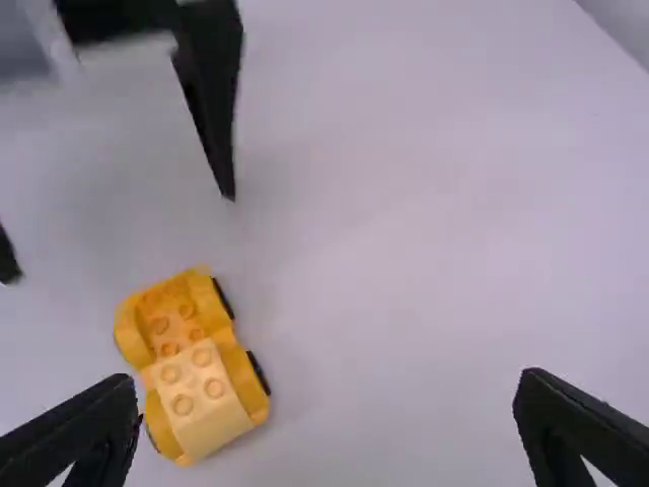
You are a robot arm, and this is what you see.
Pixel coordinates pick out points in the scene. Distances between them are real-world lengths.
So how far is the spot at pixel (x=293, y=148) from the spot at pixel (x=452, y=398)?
19.9 cm.
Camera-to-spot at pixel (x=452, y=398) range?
23.0 cm.
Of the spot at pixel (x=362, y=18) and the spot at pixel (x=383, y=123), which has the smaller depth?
The spot at pixel (x=383, y=123).
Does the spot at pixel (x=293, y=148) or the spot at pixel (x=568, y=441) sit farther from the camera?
The spot at pixel (x=293, y=148).
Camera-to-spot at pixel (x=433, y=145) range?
30.2 cm.
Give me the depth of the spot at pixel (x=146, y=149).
28.8 cm.
